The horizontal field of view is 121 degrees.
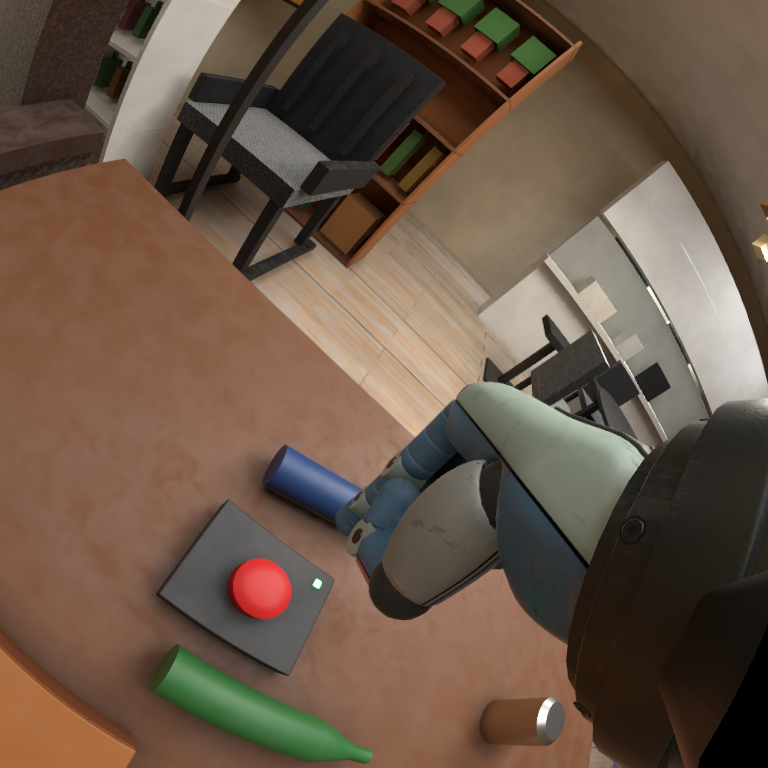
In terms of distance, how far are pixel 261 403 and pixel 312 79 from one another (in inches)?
76.16

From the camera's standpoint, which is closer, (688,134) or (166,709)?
(166,709)

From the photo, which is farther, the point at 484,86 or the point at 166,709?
the point at 484,86

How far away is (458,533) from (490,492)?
1.1 centimetres

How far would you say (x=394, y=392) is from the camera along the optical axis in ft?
6.434

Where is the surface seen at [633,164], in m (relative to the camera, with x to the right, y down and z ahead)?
(2.793, -2.457, 2.848)

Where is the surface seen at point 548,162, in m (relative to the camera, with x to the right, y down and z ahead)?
(1.829, -2.463, 3.218)

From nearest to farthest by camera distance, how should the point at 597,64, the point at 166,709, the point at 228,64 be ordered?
the point at 166,709 < the point at 228,64 < the point at 597,64

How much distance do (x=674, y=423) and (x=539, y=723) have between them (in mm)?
4672

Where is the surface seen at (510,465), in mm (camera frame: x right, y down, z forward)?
(26, 17, 70)

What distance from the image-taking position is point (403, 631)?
0.350 meters

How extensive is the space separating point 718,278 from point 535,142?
2.441 metres

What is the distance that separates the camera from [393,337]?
2257mm

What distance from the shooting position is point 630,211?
8.260 feet

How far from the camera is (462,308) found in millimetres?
3389

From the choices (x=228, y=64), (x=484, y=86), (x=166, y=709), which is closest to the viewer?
(x=166, y=709)

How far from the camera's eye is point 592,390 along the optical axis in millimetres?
2687

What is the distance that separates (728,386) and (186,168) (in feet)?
18.393

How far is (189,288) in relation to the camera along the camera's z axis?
0.410 metres

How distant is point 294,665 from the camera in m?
0.258

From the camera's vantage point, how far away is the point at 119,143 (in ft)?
3.662

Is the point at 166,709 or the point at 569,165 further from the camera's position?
the point at 569,165

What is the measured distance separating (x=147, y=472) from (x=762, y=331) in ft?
20.385
